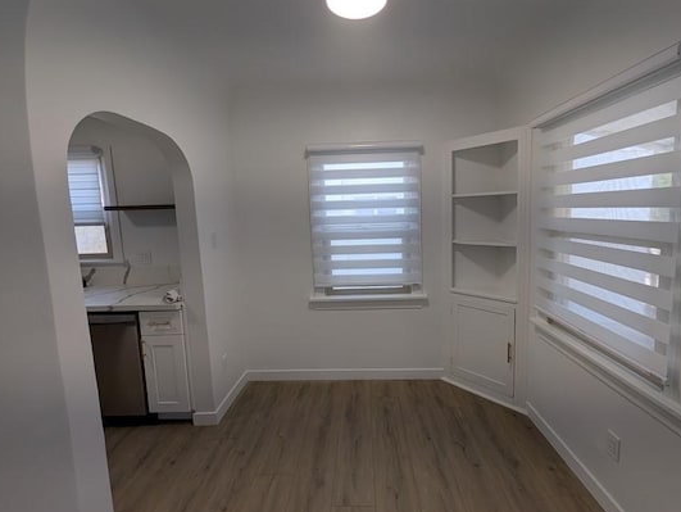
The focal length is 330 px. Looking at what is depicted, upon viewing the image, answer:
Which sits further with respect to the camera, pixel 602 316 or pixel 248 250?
pixel 248 250

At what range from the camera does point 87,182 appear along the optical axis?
9.27ft

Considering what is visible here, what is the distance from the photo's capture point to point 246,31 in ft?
6.12

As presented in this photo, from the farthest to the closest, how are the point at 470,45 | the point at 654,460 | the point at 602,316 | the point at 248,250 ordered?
the point at 248,250 → the point at 470,45 → the point at 602,316 → the point at 654,460

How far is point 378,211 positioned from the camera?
2.73m

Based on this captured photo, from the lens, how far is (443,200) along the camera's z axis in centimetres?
266

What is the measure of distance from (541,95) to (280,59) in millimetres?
1712

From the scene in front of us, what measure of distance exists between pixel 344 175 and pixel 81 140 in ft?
7.22

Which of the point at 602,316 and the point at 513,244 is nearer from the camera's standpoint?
the point at 602,316

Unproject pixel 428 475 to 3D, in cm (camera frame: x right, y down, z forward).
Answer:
(50, 121, 188)

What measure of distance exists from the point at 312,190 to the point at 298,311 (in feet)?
3.43

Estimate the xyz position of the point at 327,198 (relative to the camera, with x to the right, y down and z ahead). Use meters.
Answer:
(-0.10, -0.48, 2.74)

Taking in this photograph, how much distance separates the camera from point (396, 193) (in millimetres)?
2693

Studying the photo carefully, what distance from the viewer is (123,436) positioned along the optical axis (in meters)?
2.34

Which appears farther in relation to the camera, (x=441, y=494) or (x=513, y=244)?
(x=513, y=244)

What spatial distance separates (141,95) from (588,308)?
8.25 ft

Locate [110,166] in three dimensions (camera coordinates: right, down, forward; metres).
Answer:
(-1.89, -0.75, 2.78)

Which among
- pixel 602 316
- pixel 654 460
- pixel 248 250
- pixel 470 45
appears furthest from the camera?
pixel 248 250

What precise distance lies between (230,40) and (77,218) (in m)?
2.03

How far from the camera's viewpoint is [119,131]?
276cm

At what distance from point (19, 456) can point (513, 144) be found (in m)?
3.01

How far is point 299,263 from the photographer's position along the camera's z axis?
287cm

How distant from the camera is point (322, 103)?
2640 mm
